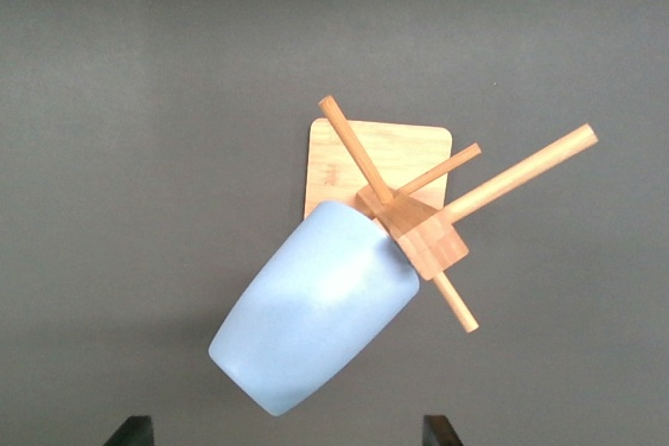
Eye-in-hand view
the pale-blue cup at (338, 279) z-depth: 9.3 inches
the pale-blue cup at (338, 279) span: 4.2 inches
the pale-blue cup at (338, 279) - width: 2.7 inches
